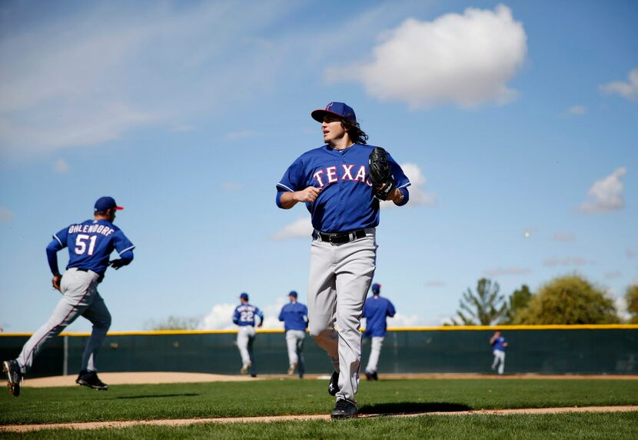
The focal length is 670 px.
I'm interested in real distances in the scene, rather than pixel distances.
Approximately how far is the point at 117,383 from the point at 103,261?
8186mm

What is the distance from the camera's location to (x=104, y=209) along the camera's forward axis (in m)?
7.85

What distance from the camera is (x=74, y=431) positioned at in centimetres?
425

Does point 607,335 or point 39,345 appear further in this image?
point 607,335

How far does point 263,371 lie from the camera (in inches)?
917

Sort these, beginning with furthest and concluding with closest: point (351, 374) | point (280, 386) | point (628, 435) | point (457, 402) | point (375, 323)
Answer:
point (375, 323) > point (280, 386) > point (457, 402) > point (351, 374) > point (628, 435)

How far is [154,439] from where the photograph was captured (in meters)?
3.82

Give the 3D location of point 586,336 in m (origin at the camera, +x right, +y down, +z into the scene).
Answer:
(9.17, 3.99, 22.81)

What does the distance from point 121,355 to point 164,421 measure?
19.3 meters

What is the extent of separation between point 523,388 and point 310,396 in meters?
4.27

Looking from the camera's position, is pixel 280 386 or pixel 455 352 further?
pixel 455 352

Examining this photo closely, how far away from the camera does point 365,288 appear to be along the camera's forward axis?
201 inches

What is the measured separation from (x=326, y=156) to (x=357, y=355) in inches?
62.7

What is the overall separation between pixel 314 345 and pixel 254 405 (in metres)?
16.9

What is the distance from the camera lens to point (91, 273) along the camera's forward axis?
746cm

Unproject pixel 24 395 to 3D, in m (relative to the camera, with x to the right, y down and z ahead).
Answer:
(-4.15, 2.47, 9.38)

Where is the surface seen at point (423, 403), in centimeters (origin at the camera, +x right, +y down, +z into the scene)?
(107, 187, 681)

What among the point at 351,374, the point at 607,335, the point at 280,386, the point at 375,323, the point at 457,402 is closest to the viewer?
the point at 351,374

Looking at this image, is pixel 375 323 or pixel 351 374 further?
pixel 375 323

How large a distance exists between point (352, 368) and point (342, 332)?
0.27m

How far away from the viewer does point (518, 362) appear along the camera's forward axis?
75.8ft

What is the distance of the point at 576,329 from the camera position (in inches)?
906

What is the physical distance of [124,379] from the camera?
55.5 feet
